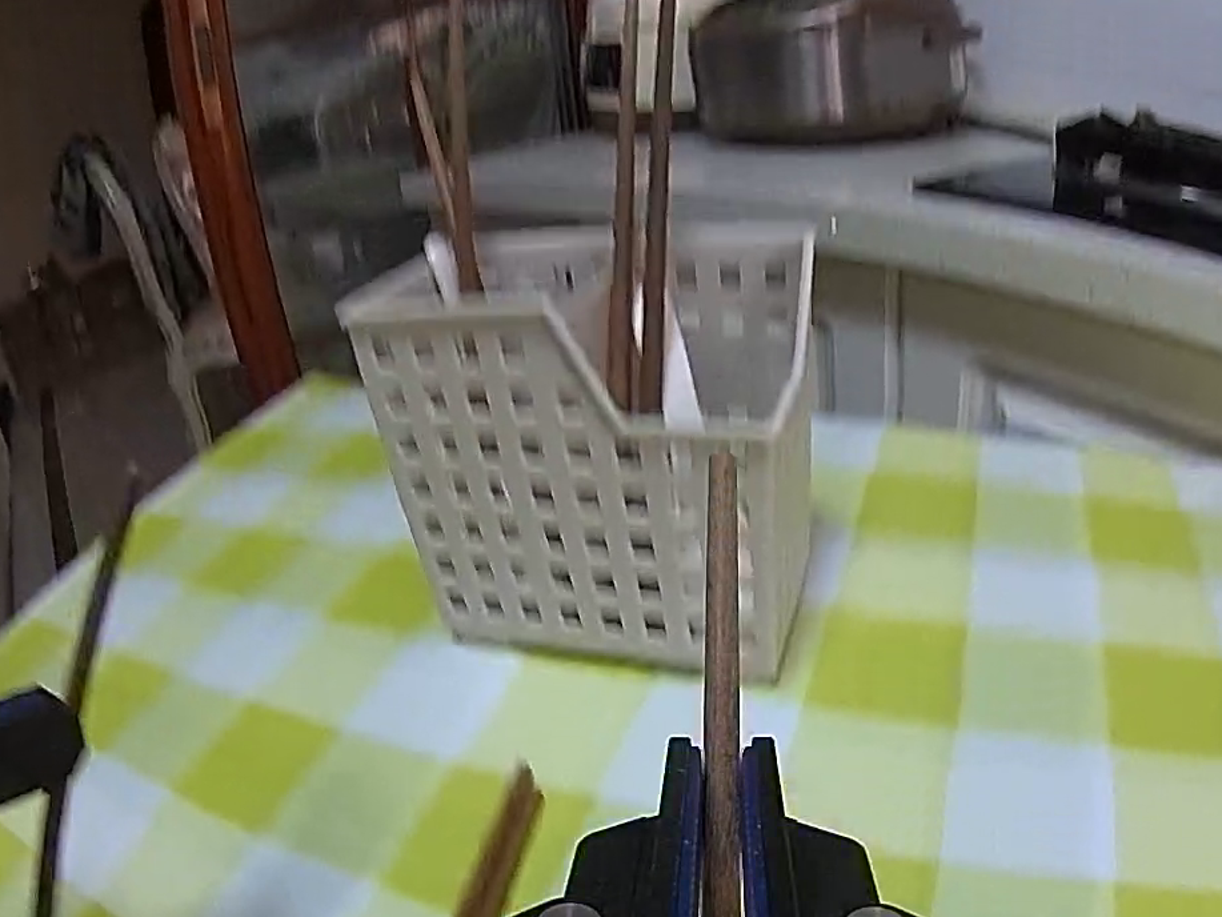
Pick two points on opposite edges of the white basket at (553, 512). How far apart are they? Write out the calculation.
True size ≈ 16.4 cm
Opposite edges: (572, 650), (576, 228)
Apparent size = √((576 − 572)² + (650 − 228)²) = 422 px
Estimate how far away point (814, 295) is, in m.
0.653
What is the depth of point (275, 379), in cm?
109.1
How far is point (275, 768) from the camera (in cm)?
28.0
